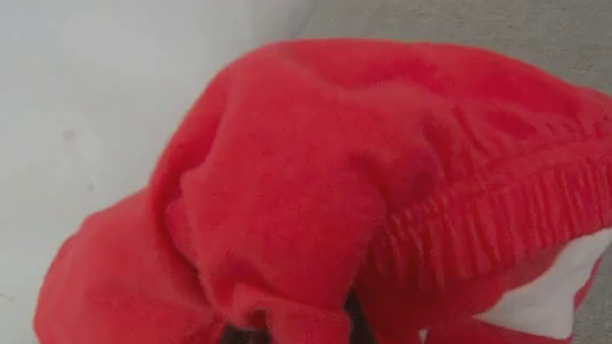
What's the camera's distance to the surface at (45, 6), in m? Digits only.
0.368
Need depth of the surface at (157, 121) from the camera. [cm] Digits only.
50.2
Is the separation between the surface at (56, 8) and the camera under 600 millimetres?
Yep.
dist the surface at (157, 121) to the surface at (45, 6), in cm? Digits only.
15.3
